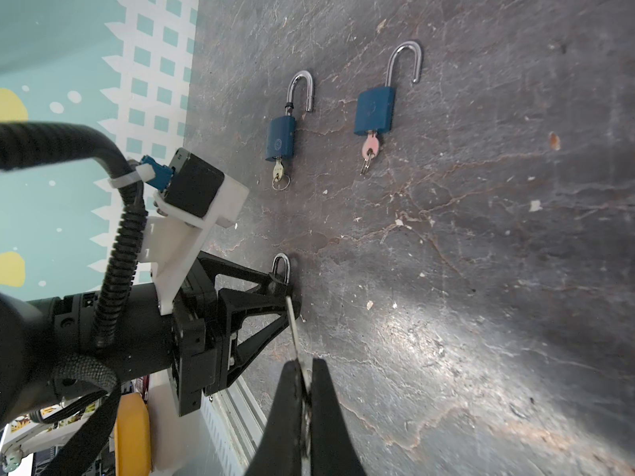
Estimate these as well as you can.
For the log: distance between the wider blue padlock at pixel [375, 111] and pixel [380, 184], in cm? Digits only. 4.3
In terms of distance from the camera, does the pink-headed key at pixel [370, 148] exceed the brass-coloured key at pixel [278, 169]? No.
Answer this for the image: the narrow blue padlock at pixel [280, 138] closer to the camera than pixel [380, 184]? No.
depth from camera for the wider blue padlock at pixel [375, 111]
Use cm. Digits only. 17.0
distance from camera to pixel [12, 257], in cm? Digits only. 51.4
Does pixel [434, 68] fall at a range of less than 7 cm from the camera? No.
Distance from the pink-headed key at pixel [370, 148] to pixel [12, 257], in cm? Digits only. 73.8
